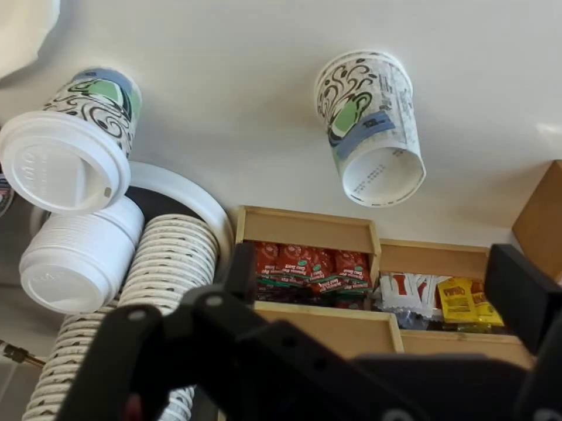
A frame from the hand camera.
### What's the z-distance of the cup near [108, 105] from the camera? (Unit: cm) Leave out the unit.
33

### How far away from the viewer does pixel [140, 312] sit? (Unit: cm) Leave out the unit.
11

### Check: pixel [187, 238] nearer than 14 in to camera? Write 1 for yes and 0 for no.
0

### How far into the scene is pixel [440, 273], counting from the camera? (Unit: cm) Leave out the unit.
52

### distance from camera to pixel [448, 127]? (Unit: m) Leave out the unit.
0.43

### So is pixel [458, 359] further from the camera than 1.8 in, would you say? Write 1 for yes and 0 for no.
1

